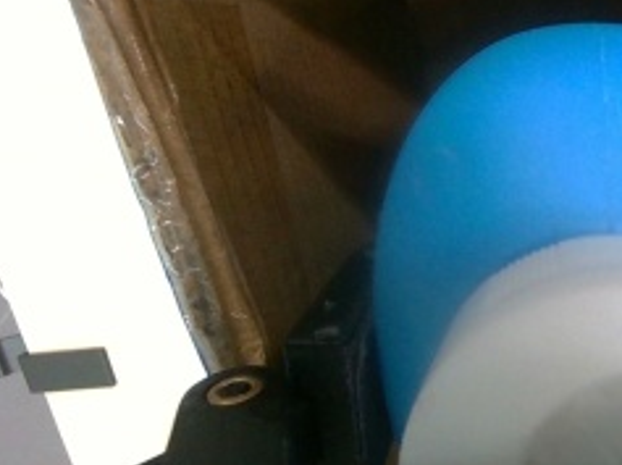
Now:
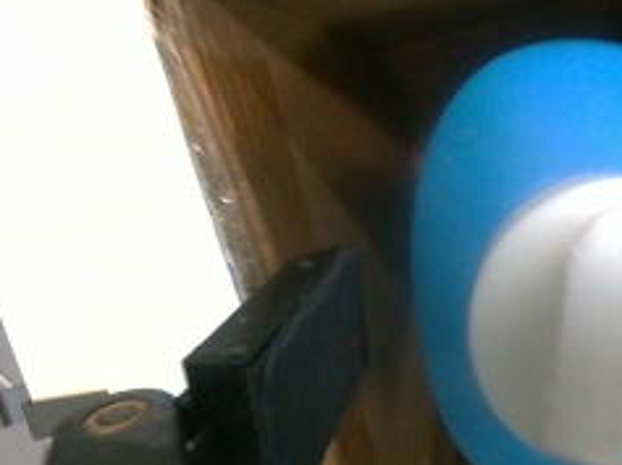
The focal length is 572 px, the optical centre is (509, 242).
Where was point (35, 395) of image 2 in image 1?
[32, 348]
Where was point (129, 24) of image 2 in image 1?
out of view
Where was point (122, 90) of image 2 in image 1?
hidden
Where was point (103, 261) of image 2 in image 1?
[99, 215]
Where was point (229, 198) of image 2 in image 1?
[168, 188]
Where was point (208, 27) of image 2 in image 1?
out of view
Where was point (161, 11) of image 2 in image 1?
out of view
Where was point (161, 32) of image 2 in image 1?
out of view
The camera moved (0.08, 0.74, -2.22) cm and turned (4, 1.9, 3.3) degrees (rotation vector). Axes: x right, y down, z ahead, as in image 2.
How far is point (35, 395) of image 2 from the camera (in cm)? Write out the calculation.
Same point in image 1: (32, 348)
Lens distortion: too large to triangulate
Estimated depth ≈ 29.0 cm
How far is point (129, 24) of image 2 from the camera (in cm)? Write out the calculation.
Same point in image 1: out of view, so can't triangulate
Estimated depth ≈ 24.3 cm
